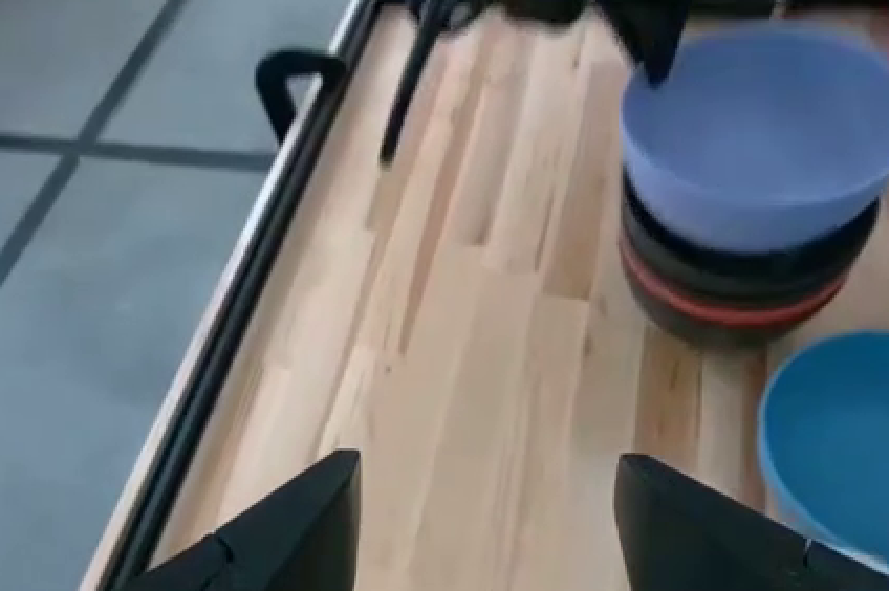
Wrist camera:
**What 3D move, in the hand's own frame, puts the fingertips on the lavender bowl at (770, 128)? Answer in millimetres. Count right and down and forward as positive.**
[184, -53, 325]

